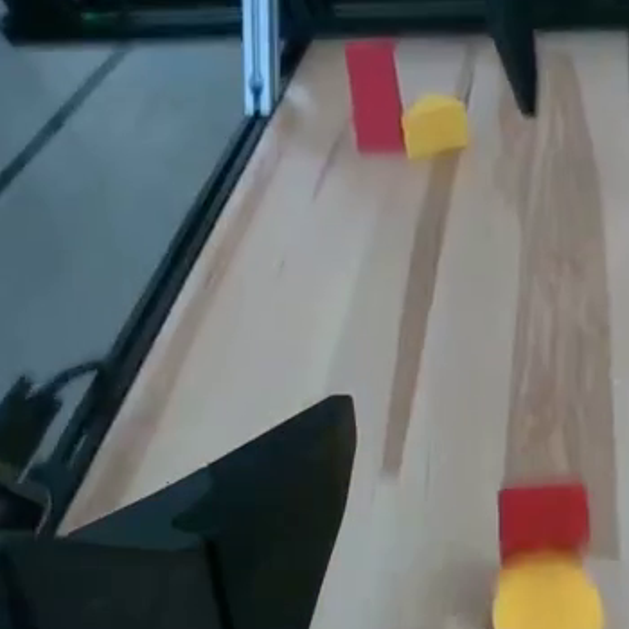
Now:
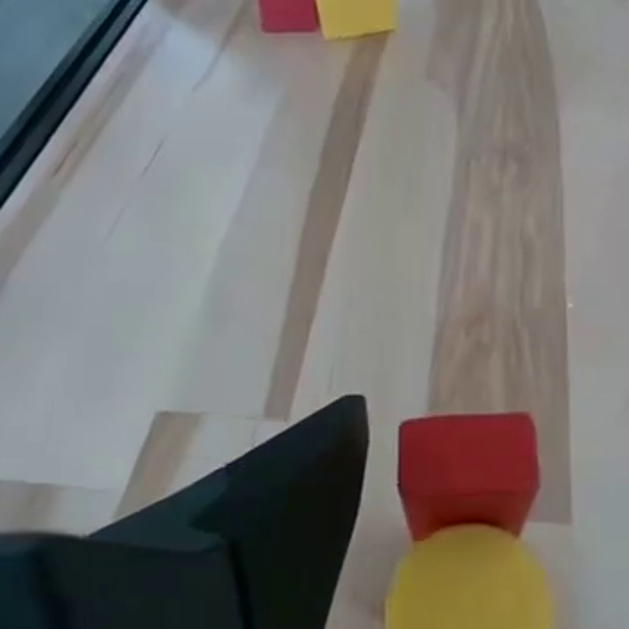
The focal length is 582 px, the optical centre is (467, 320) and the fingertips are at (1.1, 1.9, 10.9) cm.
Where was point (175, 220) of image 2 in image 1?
[301, 319]
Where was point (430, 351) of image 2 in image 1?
[505, 428]
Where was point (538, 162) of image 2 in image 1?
[588, 261]
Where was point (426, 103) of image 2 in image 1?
[494, 210]
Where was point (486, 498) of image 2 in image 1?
[551, 534]
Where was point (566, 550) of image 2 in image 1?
[617, 580]
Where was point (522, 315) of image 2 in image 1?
[577, 397]
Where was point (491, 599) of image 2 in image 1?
[561, 607]
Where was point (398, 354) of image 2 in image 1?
[480, 432]
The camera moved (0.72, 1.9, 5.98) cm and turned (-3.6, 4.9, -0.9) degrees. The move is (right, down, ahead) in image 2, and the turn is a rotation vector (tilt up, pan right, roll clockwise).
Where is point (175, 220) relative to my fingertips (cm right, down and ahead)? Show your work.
Match in image 1: (301, 319)
Lens distortion: small
With the camera's turn undone = (301, 319) rotated by (3.6, -4.9, 0.9) degrees = (246, 279)
Disparity in x = 246 - 175 = 71 px
Pixels from centre = 246 - 467 = -221 px
Depth = (focal length * move right - pixels from centre * move ahead) / disparity = (582 * 0.72 - (-221) * 5.98) / 71 = (419.04 - (-1321.58)) / 71 = 1740.62 / 71 = 24.5 cm
Right of the camera = (x - centre x) * depth / focal length = (175 - 467) * 24.5 / 582 = -12.3 cm
Down from the camera = (y - centre y) * depth / focal length = (220 - 320) * 24.5 / 582 = -4.2 cm
From the fingertips = (right, down, depth) - fingertips = (-12.3, -4.2, 24.5) - (1.1, 1.9, 10.9) = (-13.4, -6.1, 13.6) cm
If I closed now, would that point be between the fingertips? no
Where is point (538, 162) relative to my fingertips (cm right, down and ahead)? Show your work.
Match in image 1: (588, 261)
Lens distortion: small
With the camera's turn undone = (588, 261) rotated by (3.6, -4.9, 0.9) degrees = (539, 226)
Disparity in y = 226 - 162 = 64 px
Pixels from centre = 226 - 320 = -94 px
Depth = (focal length * move down - pixels from centre * move ahead) / disparity = (582 * 1.9 - (-94) * 5.98) / 64 = (1105.8 - (-562.12)) / 64 = 1667.92 / 64 = 26.1 cm
Right of the camera = (x - centre x) * depth / focal length = (538 - 467) * 26.1 / 582 = 3.2 cm
Down from the camera = (y - centre y) * depth / focal length = (162 - 320) * 26.1 / 582 = -7.1 cm
From the fingertips = (right, down, depth) - fingertips = (3.2, -7.1, 26.1) - (1.1, 1.9, 10.9) = (2.1, -9.0, 15.2) cm
If I closed now, would that point be between the fingertips? no
